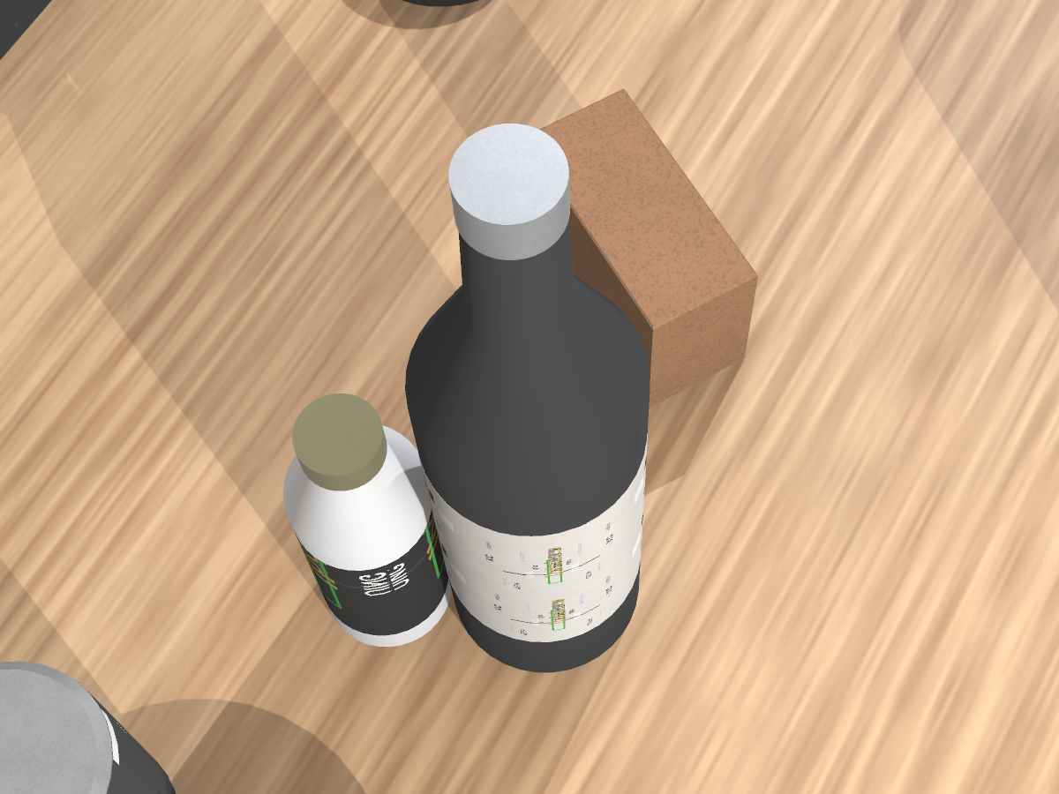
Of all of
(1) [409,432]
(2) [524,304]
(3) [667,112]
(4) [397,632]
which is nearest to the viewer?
(2) [524,304]

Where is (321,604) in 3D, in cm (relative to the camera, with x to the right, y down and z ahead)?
(-8.5, 8.5, 69.1)

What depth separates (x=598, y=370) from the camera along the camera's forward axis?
0.49 metres

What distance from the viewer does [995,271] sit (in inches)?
29.39

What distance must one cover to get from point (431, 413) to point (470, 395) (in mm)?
22

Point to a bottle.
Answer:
(530, 418)

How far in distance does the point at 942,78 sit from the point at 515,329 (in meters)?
0.41

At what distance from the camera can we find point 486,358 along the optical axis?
0.48 m

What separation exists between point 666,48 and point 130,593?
355 millimetres

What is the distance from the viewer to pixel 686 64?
2.630ft

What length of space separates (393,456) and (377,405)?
152 mm

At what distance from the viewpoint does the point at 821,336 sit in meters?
0.74

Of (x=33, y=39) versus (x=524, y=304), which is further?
(x=33, y=39)

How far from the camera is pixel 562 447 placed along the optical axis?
49.8 centimetres

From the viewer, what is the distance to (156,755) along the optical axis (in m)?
0.67

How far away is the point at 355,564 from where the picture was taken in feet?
1.96

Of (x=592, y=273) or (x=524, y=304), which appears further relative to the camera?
(x=592, y=273)

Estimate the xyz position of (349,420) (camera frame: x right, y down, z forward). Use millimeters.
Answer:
(-60, 8, 561)
